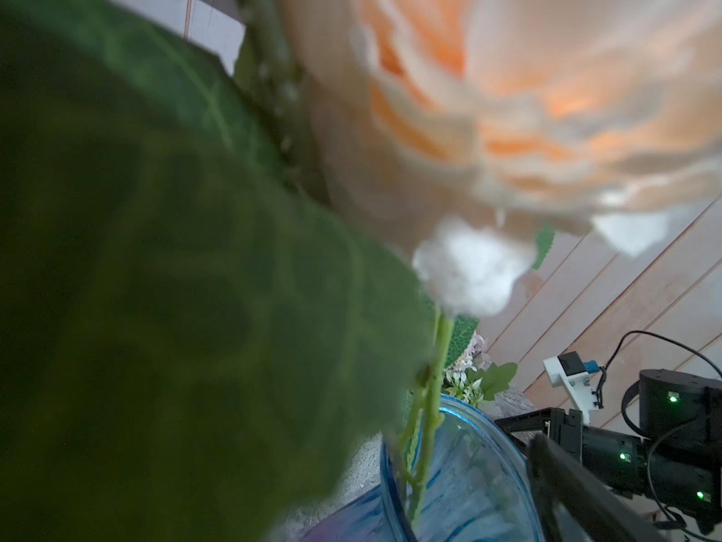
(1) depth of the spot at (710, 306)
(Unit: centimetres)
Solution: Roughly 49.1 centimetres
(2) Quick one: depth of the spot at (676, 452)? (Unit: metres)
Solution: Roughly 0.284 metres
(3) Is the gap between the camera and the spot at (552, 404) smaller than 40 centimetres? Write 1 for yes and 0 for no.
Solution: 0
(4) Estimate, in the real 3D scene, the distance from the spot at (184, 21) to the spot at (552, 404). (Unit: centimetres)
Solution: Roughly 91.5 centimetres
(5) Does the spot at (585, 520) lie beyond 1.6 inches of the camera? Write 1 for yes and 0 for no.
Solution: 1
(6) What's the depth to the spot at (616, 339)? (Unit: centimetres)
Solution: Roughly 58.5 centimetres
